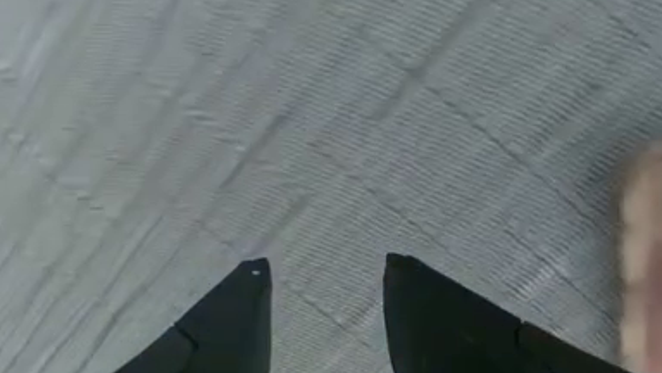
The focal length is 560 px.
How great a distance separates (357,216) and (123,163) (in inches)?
2.13

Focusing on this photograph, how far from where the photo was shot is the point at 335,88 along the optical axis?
0.377 feet

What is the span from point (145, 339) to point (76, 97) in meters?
0.063

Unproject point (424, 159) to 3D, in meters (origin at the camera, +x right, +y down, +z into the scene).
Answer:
(0.019, -0.006, 0.120)

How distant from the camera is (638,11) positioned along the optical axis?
109 mm

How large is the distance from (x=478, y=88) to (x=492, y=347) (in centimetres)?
6.0

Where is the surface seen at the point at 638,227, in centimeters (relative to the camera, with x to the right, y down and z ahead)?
(6.3, 0.8, 12.3)

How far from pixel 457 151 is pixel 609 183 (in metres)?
0.031

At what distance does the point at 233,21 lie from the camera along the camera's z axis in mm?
111

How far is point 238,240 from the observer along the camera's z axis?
0.421 ft

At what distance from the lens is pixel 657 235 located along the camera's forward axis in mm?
123

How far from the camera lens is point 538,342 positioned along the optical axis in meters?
0.072

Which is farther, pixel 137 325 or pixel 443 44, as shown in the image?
pixel 137 325

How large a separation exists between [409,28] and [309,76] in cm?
2.2

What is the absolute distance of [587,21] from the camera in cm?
10.9

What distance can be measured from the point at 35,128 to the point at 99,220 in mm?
26

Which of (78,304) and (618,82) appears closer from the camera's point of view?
(618,82)

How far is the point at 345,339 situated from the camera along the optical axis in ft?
0.447

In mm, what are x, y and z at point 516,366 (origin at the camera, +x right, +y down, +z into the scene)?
(21, 20, 65)

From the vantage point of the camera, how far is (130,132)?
12.0 cm

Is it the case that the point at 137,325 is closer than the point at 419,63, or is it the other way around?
the point at 419,63
